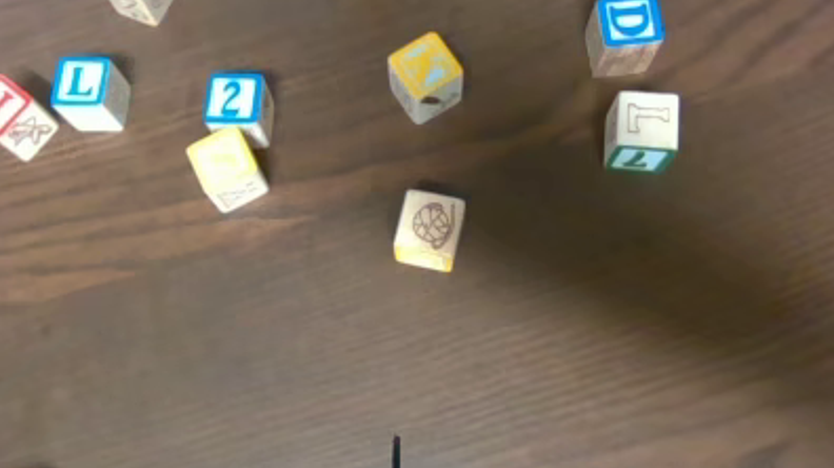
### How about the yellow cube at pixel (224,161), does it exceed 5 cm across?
no

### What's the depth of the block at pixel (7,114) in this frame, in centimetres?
about 37.2 cm

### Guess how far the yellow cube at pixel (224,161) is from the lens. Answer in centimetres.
about 35.5 cm

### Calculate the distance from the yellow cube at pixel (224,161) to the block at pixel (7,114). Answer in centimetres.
about 12.8 cm

